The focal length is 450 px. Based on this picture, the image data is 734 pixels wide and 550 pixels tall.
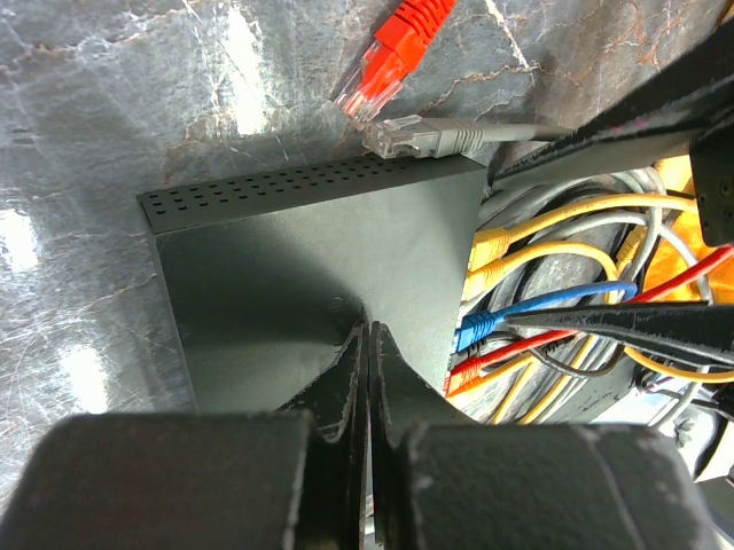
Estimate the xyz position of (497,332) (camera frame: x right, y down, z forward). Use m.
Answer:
(0.065, 0.030, 0.237)

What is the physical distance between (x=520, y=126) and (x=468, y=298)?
0.070m

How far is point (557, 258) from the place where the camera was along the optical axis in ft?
0.876

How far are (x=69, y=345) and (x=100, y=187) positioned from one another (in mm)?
49

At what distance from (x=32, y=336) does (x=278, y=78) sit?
0.313ft

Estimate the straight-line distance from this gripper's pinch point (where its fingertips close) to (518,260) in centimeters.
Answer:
9.5

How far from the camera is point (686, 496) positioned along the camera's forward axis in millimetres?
31

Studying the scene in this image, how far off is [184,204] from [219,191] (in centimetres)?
1.1

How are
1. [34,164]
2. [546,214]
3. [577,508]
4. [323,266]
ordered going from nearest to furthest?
[577,508] → [34,164] → [323,266] → [546,214]

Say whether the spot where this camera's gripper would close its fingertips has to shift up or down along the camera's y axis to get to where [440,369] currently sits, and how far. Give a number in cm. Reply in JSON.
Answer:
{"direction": "down", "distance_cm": 2.1}

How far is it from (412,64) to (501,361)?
18.6 cm

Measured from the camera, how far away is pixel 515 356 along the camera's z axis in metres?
0.268

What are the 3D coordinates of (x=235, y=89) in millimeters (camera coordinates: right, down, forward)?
(-35, -48, 114)

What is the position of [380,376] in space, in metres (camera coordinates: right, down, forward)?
(0.001, 0.022, 0.101)

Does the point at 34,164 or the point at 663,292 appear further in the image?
the point at 663,292

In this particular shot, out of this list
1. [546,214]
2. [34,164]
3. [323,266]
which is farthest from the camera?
[546,214]

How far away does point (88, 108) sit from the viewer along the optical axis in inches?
3.90

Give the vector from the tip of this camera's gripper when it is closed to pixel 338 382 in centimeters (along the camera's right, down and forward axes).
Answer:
(-0.6, 0.4, -5.3)

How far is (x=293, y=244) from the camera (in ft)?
0.387

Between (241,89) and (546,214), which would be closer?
(241,89)

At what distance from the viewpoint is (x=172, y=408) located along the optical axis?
0.162 meters

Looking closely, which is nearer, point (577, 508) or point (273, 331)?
point (577, 508)

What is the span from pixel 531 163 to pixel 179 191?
125 millimetres

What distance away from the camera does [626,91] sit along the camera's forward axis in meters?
0.213

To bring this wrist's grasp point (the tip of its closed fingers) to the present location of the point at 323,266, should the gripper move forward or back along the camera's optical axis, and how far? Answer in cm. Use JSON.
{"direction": "back", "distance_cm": 2.2}

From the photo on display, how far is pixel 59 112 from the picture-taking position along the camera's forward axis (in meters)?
0.097

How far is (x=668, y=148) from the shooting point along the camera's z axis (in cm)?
16.3
